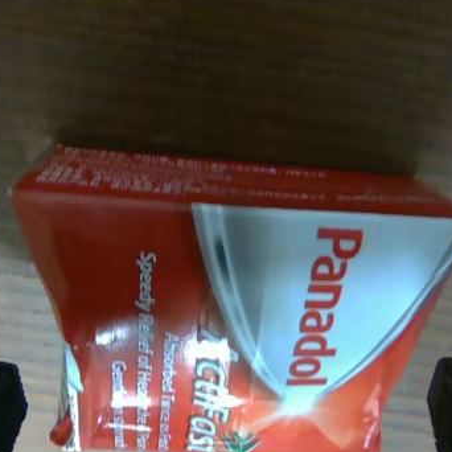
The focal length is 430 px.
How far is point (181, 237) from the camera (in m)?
0.074
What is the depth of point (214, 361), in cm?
8.5
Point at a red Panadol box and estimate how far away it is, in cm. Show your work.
Pixel: (243, 276)
Endpoints: (50, 296), (420, 329)
Span in the image = √((420 − 50)² + (329 − 296)²) = 371 px
Actual span ≈ 7.3 cm
Depth = focal length × actual span ÷ span in the image = 430 × 7.3 ÷ 371 = 8.5 cm
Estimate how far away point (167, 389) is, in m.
0.088
